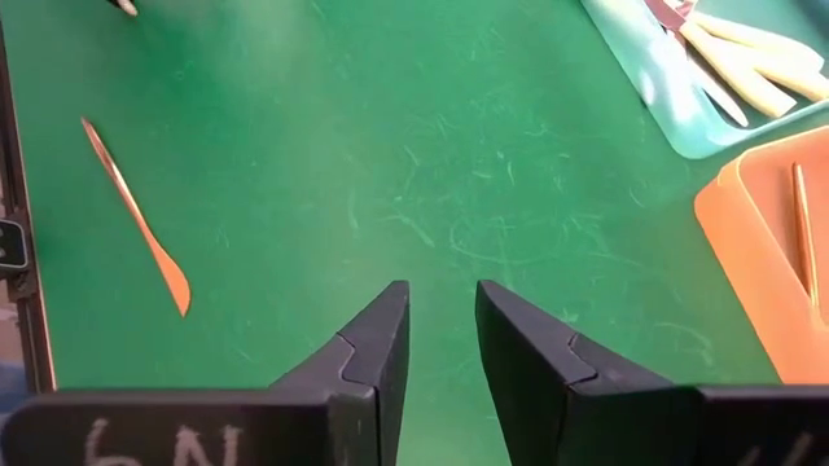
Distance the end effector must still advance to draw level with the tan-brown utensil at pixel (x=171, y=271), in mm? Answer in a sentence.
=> The fingertips would draw level with the tan-brown utensil at pixel (x=171, y=271) after a forward move of 225mm.
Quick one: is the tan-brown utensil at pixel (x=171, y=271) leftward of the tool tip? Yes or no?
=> yes
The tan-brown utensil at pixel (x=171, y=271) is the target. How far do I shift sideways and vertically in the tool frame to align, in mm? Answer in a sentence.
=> To line the gripper up with the tan-brown utensil at pixel (x=171, y=271) in its own frame, it should move 215mm left and 99mm down.
